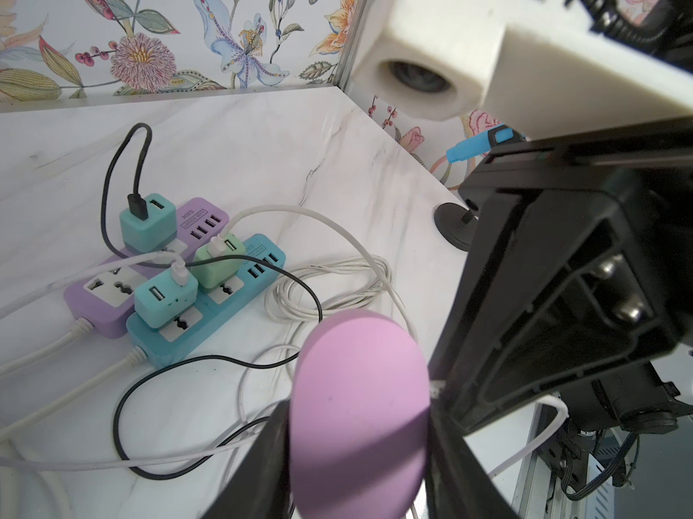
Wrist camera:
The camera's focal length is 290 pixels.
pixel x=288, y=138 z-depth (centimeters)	54.2
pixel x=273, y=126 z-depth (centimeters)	54.5
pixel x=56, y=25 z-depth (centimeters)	37.3
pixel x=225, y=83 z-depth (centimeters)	57.9
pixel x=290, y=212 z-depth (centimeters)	43.9
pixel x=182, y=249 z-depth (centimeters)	31.2
